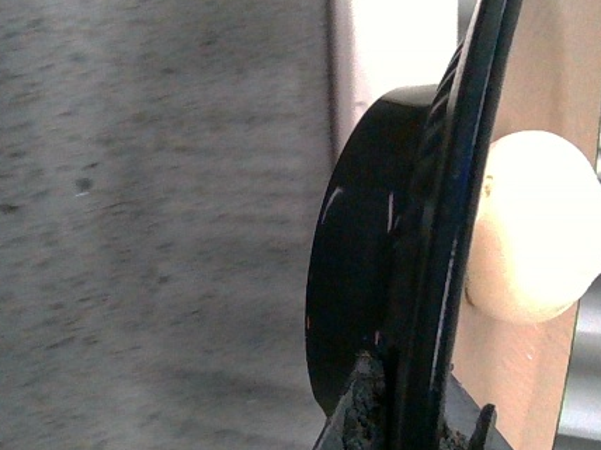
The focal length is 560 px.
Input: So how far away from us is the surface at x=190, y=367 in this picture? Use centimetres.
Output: 19.6 cm.
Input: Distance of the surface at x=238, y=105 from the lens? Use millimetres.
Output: 220 mm.
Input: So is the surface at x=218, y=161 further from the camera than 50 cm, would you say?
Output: No.
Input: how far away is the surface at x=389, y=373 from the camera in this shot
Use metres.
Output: 0.081 m.
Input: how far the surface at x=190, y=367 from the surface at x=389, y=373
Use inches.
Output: 5.1 in.
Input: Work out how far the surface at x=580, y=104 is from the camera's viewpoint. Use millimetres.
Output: 211 mm.
